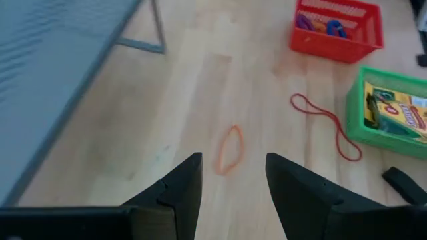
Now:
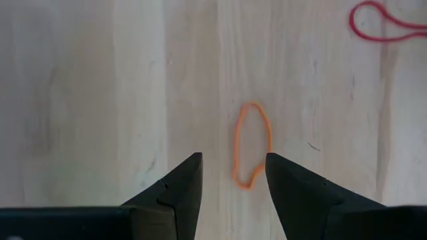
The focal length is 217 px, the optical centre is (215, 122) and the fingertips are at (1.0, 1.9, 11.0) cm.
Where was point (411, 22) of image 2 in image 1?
[320, 107]
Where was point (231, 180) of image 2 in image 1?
[213, 170]
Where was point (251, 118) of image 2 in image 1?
[232, 134]
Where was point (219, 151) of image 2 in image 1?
[210, 150]
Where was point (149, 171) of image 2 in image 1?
[165, 150]
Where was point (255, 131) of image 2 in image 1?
[233, 142]
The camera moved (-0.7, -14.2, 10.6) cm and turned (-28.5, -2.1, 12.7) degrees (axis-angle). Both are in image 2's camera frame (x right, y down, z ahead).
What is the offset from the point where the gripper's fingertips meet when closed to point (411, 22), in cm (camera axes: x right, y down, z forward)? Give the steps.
Match in image 1: (320, 107)
Lens distortion: small
Without the rotation = (320, 107) rotated by (28.5, 2.1, -12.7) degrees = (333, -49)
Disparity in x = 333 - 411 = -78 px
Pixels from centre = 333 - 215 = 118 px
Depth = (focal length * move right - pixels from centre * move ahead) / disparity = (217 * (-0.7) - 118 * 10.6) / (-78) = (-151.9 - 1250.8) / (-78) = -1402.7 / (-78) = 18.0 cm
Right of the camera ~ 16.5 cm
Down from the camera ~ -8.3 cm
Offset = (right, down, depth) - fingertips = (16.5, -8.3, 18.0) - (1.0, 1.9, 11.0) = (15.5, -10.2, 7.0) cm
Between the fingers? no
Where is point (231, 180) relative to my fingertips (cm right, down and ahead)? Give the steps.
Match in image 1: (213, 170)
Lens distortion: small
Without the rotation = (213, 170) rotated by (28.5, 2.1, -12.7) degrees = (220, 59)
Disparity in y = 59 - 180 = -121 px
Pixels from centre = 59 - 122 = -63 px
Depth = (focal length * move down - pixels from centre * move ahead) / disparity = (217 * (-14.2) - (-63) * 10.6) / (-121) = (-3081.4 - (-667.8)) / (-121) = -2413.6 / (-121) = 19.9 cm
Right of the camera = (x - centre x) * depth / focal length = (231 - 215) * 19.9 / 217 = 1.5 cm
Down from the camera = (y - centre y) * depth / focal length = (180 - 122) * 19.9 / 217 = 5.3 cm
Offset = (right, down, depth) - fingertips = (1.5, 5.3, 19.9) - (1.0, 1.9, 11.0) = (0.5, 3.4, 8.9) cm
Between the fingers? no
